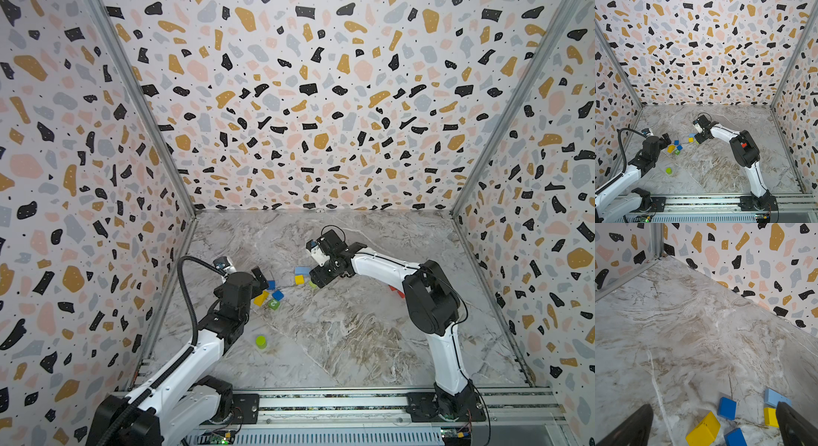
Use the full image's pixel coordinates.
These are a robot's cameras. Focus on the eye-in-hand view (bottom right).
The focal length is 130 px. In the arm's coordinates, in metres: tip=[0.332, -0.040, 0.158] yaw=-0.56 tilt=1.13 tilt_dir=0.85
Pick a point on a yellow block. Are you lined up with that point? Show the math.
Yellow block: pixel (703, 430)
Going straight down, the gripper lands at: (684, 428)
Offset right in the image ≈ 0.027 m
Offset up in the image ≈ -0.003 m
Image right, in the arm's axes = (cos(yaw), sin(yaw)) = (cos(-0.56), sin(-0.56)) = (0.847, -0.531)
Image up, in the arm's axes = (-sin(yaw), cos(yaw)) = (0.531, 0.847)
Move = offset right × image right + offset up × image up = 0.027 × (0.847, -0.531) + (-0.003) × (0.531, 0.847) = (0.021, -0.017) m
New position = tip + move = (0.332, -0.040) + (0.021, -0.017) = (0.353, -0.057) m
Length of the move = √(0.021² + (-0.017)²) = 0.027 m
Lined up (within 0.02 m)? 0.027 ≥ 0.02, so no
